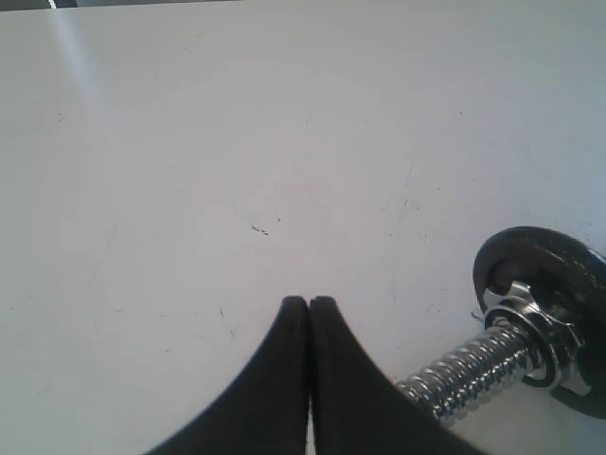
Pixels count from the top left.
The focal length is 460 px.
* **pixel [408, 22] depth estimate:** 59.8 cm.
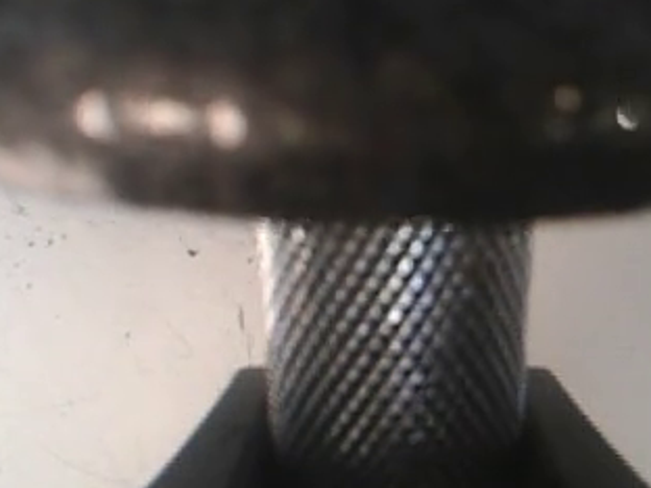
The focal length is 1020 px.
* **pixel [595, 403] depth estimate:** 17.7 cm.
